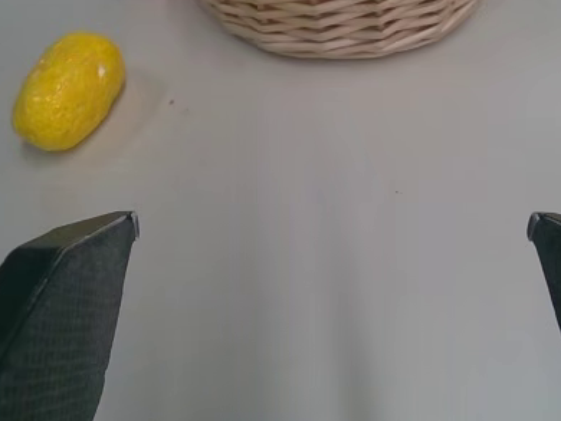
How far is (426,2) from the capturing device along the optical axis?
11.66 inches

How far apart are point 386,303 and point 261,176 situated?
9.5cm

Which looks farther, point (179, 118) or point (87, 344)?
point (179, 118)

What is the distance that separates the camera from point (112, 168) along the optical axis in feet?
1.03

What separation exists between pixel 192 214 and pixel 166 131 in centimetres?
6.2

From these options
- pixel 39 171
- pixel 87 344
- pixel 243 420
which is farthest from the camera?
pixel 39 171

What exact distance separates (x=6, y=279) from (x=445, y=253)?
8.41 inches

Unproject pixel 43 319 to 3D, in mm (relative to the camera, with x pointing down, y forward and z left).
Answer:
(13, 68, 28)

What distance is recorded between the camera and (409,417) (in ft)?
0.72

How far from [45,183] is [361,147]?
0.572 feet

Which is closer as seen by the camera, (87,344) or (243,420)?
(87,344)

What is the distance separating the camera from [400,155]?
0.29 m

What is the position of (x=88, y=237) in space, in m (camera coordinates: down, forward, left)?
(0.004, 0.083, 0.028)

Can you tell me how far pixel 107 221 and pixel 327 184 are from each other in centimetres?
20.1

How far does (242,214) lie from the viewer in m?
0.28

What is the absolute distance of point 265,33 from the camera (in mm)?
320

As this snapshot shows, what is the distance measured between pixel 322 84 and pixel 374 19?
1.94 inches

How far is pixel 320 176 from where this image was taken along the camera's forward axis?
0.29 meters

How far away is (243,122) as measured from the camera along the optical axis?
1.047 feet

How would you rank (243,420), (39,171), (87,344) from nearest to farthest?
(87,344) → (243,420) → (39,171)

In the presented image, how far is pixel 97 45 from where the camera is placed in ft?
1.01

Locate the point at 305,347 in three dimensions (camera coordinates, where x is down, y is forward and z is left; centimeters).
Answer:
(5.7, 24.2, -1.1)

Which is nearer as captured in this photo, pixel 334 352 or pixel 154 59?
pixel 334 352
